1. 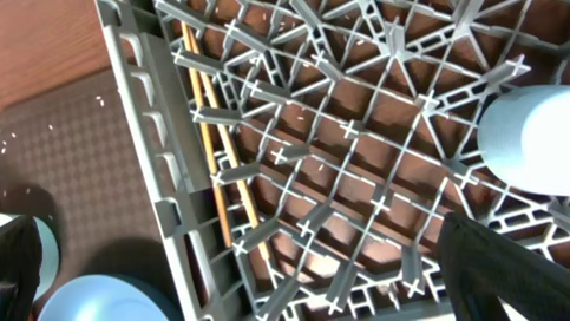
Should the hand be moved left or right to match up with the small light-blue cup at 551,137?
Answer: Right
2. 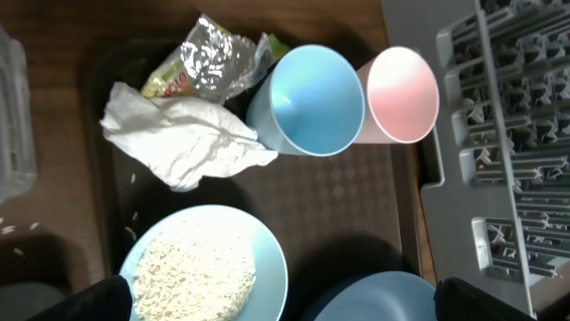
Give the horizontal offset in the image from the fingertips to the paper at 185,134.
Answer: 73 millimeters to the left
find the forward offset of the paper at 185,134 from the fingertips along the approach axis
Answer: 156 millimeters
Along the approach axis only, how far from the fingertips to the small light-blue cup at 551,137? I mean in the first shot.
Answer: 106 millimeters
